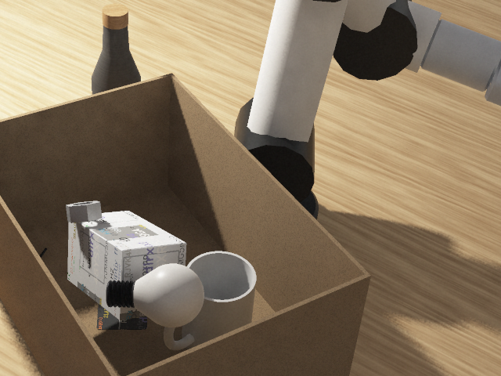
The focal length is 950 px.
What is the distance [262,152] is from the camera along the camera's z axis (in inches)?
41.39

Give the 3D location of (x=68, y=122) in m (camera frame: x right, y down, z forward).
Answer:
(-0.205, -0.073, 1.071)

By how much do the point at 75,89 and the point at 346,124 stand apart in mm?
393

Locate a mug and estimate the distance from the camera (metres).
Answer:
(218, 284), 1.030 metres

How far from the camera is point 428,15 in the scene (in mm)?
1063

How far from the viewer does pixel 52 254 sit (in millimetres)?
1108

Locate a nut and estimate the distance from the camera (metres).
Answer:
(84, 211), 0.955 metres

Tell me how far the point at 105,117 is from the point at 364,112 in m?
0.443

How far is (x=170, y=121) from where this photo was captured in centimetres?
115.4

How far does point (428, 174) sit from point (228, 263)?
394 millimetres

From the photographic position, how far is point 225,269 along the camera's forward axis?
39.93 inches

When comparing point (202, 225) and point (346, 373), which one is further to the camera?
point (202, 225)

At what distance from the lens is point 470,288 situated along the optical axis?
3.678ft

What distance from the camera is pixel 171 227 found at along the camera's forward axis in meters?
1.159

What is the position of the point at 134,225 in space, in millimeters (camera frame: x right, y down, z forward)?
(-119, 39, 975)

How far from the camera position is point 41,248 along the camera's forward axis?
1.114 metres

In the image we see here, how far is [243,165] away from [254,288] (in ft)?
0.456

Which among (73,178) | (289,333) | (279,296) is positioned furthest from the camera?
(73,178)

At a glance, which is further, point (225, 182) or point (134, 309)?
point (225, 182)
